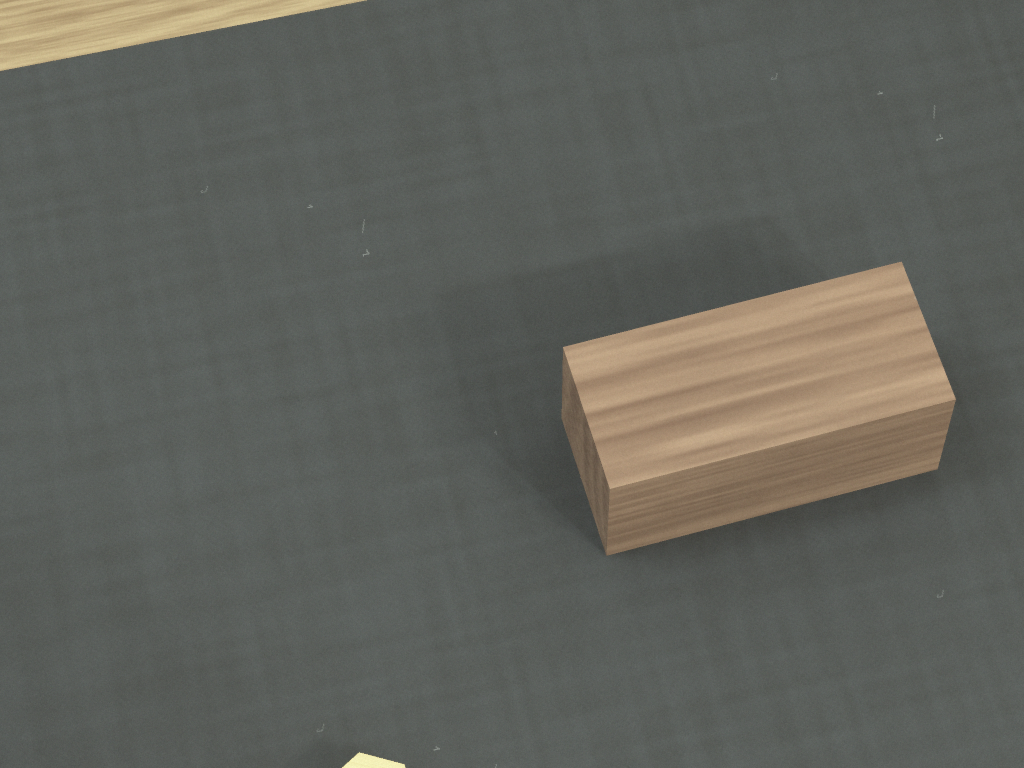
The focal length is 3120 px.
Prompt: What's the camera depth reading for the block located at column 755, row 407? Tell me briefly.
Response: Looks like 74.4 centimeters.

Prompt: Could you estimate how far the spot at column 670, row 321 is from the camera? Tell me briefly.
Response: About 75.5 centimeters.

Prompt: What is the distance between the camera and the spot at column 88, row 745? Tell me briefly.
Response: 74.5 centimeters.

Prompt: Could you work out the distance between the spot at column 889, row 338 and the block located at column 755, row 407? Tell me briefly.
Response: Straight line: 3.8 centimeters.

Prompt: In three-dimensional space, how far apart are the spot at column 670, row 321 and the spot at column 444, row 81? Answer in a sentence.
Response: My estimate is 11.6 centimeters.

